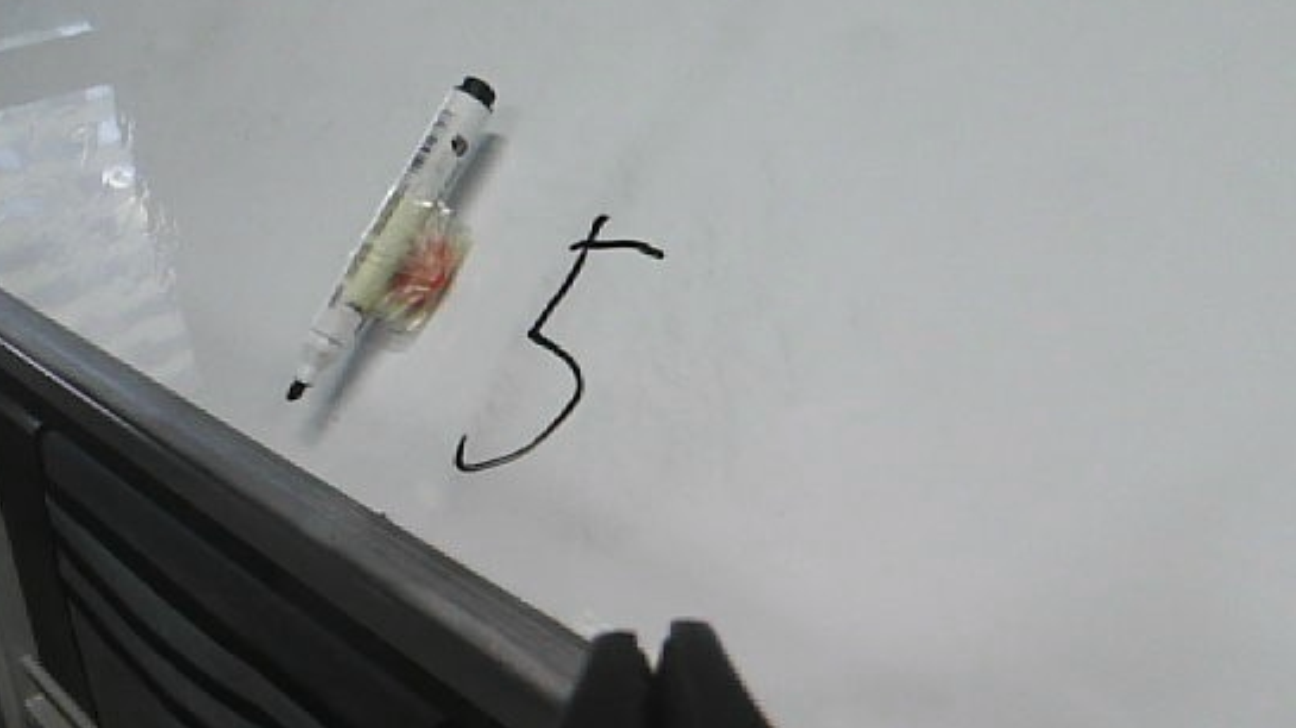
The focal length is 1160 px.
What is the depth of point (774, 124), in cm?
36.6
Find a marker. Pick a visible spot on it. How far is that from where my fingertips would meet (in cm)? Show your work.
Where the fingertips would meet: at (667, 717), depth ≈ 11.7 cm
Marker: at (453, 134), depth ≈ 41.6 cm
Forward = object depth − fingertip depth = 41.6 − 11.7 = 29.9 cm
Right of the fingertips ≈ -7.5 cm
Down from the fingertips ≈ -12.7 cm
Straight-line distance = √(forward² + right² + down²) = √(29.9² + (-7.5)² + (-12.7)²) = 33.3 cm
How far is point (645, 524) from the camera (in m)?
0.336
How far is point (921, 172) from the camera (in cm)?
33.0
